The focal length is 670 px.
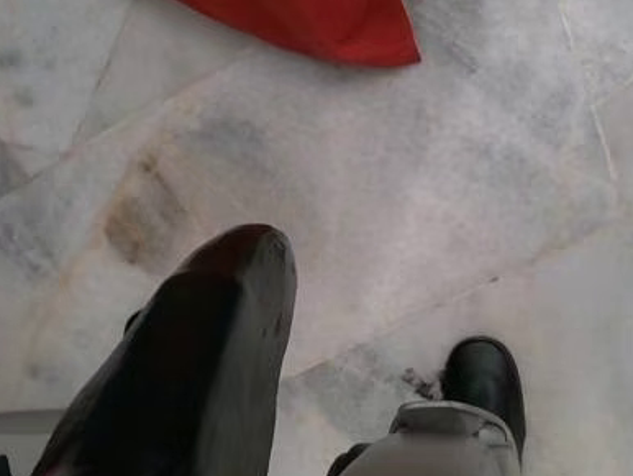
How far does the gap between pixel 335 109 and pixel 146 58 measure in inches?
8.58

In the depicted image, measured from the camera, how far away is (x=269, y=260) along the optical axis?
0.300 feet

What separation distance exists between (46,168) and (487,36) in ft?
1.623

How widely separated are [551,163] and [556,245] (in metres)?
0.077

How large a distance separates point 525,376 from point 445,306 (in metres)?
0.099

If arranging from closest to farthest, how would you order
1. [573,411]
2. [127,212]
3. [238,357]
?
[238,357] → [573,411] → [127,212]

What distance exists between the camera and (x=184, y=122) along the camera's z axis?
0.707m

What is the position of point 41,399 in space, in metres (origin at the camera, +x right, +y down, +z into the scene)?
(-0.301, 0.176, 0.759)

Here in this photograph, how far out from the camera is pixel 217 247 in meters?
0.086

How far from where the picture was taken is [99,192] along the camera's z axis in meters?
0.737

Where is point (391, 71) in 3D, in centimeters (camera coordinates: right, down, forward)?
(7.2, -16.4, 64.4)

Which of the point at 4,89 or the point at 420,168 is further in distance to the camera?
the point at 4,89

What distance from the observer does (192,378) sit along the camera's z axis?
0.063 m

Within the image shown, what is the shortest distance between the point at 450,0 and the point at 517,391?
37.6 cm

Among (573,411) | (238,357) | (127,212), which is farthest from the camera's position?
(127,212)

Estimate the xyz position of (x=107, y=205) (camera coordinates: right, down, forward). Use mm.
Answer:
(-226, -35, 733)

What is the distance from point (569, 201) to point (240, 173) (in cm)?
32.8

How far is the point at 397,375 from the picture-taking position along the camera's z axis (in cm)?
64.3

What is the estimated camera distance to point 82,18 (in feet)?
2.435

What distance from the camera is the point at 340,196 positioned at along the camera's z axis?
2.163ft

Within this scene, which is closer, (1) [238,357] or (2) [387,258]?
(1) [238,357]

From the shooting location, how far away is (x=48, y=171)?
755 mm

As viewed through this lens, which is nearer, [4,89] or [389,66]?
[389,66]
